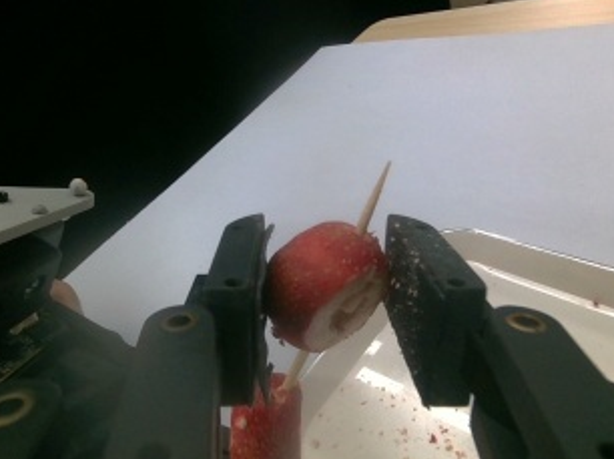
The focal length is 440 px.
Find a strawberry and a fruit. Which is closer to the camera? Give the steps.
Strawberry: at (263, 423), depth ≈ 10.7 cm
Fruit: at (326, 269), depth ≈ 8.7 cm
Compare the depths: 8.7 < 10.7
Closer: fruit
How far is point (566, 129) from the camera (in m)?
0.27
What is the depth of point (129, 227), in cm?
47.8
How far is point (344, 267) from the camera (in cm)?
8.7
